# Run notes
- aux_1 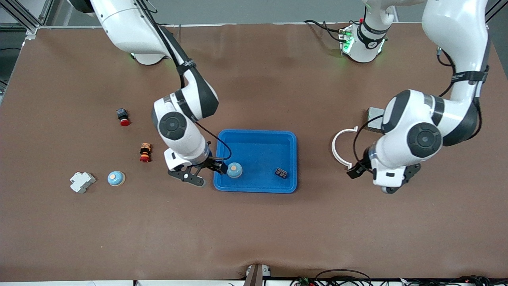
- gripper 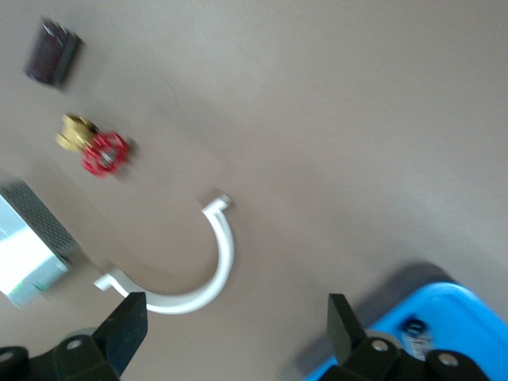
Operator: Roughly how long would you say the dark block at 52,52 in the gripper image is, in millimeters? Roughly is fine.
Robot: 62
